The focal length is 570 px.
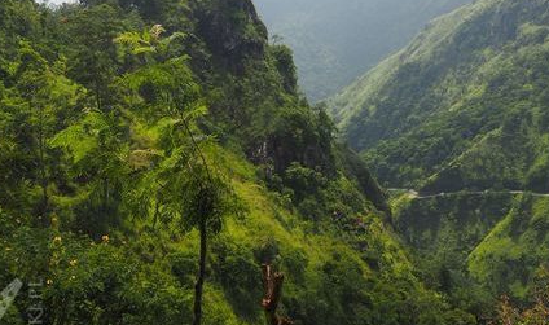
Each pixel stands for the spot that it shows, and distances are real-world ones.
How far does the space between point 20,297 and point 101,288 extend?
1.96 m

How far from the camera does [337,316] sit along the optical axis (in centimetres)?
4435

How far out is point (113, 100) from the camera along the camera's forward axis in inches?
1724

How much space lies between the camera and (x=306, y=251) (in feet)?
170

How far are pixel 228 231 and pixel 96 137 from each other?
35.7 metres

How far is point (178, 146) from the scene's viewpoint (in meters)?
8.03

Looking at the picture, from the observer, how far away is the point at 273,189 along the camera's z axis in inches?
2431

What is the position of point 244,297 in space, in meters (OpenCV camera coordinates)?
(-1.90, 8.93, 38.75)

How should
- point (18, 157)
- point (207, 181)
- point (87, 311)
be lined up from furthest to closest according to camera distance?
point (18, 157) > point (87, 311) > point (207, 181)

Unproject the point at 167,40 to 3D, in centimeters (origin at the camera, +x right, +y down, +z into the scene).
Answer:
(-139, -162, 772)

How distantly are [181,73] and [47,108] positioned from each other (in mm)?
23559

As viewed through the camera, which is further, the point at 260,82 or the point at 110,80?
the point at 260,82

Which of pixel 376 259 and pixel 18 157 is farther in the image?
pixel 376 259

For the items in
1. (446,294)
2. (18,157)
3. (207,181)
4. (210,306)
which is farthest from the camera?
(446,294)

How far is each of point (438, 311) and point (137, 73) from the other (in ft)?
176

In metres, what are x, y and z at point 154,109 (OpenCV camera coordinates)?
(-1.64, -0.75, 8.16)

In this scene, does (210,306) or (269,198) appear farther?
(269,198)

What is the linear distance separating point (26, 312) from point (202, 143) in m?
9.94

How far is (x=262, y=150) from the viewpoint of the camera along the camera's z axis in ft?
216

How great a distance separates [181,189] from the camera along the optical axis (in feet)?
26.7

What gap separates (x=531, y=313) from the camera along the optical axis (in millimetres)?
35370

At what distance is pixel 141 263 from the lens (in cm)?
3227

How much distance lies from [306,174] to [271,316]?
195 feet
